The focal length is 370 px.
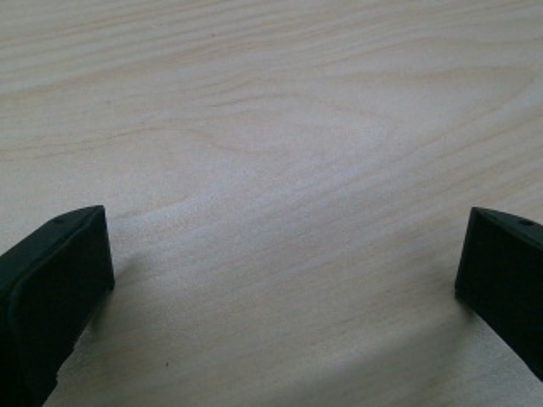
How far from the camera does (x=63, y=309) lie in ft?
0.225

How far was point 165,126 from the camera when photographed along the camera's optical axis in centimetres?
12.3

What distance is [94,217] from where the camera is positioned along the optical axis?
0.257ft

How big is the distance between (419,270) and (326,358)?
3.6 centimetres

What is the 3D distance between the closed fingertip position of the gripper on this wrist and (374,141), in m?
0.043

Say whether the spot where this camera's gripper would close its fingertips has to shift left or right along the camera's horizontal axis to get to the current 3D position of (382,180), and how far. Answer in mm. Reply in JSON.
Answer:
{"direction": "right", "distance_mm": 31}

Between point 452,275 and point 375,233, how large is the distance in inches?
0.92

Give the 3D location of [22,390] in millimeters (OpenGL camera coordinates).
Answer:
(-42, -31, -59)

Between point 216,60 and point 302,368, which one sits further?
point 216,60

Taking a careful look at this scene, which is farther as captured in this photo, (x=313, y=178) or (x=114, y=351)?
(x=313, y=178)

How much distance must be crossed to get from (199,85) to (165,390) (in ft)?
0.324

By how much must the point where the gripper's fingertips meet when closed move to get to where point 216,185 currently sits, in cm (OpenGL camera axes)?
(-2.1, 1.3, 0.0)

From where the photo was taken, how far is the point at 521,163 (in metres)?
0.123

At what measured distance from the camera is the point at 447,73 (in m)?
0.139

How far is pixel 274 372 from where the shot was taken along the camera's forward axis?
0.300ft

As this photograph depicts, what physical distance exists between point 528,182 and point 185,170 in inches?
4.25

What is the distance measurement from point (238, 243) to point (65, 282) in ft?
0.158

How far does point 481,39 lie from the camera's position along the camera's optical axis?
0.148 metres

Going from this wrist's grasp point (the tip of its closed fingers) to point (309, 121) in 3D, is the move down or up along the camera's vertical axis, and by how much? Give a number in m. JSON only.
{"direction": "up", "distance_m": 0.036}

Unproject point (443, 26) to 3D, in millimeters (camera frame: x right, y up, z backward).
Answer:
(69, 71, -151)

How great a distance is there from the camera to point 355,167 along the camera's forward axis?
0.119m

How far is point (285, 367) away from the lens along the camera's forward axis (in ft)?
0.303

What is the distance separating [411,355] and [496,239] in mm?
37

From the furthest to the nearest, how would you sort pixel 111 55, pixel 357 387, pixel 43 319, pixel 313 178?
pixel 111 55, pixel 313 178, pixel 357 387, pixel 43 319

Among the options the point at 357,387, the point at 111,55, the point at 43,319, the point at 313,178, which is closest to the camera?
the point at 43,319

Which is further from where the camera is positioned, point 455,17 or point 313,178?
point 455,17

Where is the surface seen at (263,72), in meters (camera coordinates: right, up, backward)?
(-0.003, 0.049, -0.136)
